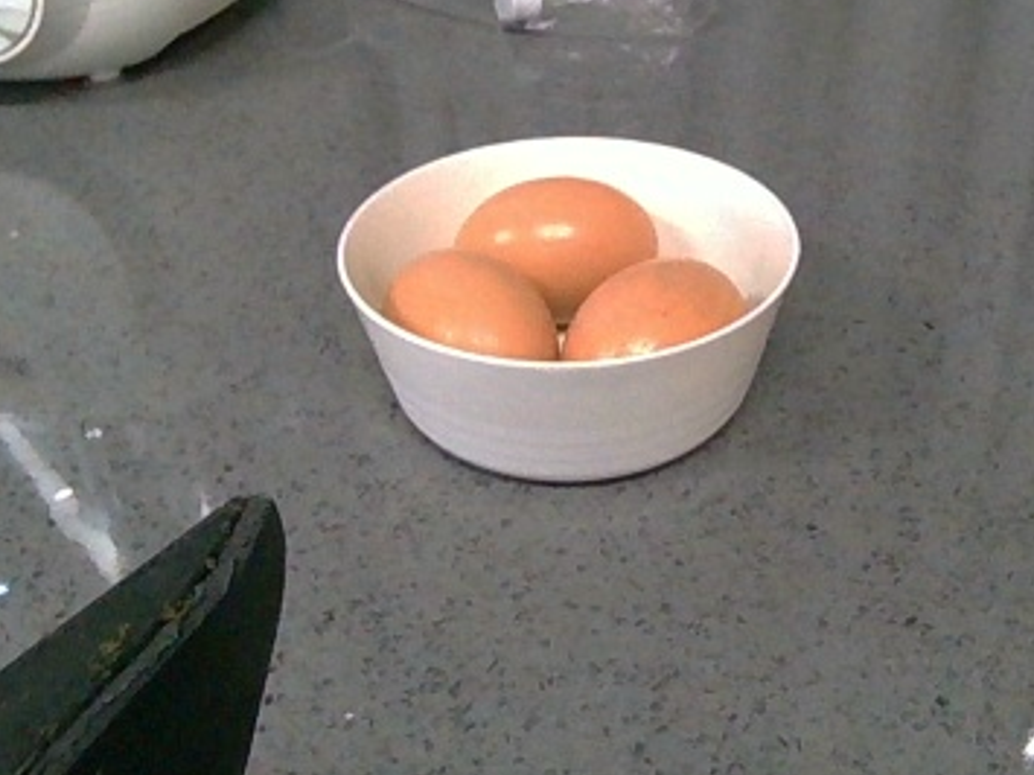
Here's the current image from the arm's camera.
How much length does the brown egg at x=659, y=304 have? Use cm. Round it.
4 cm.

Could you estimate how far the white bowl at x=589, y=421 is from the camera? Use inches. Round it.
11 in.

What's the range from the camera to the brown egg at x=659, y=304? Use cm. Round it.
28 cm.

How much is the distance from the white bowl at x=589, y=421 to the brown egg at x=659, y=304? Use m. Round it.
0.03 m.

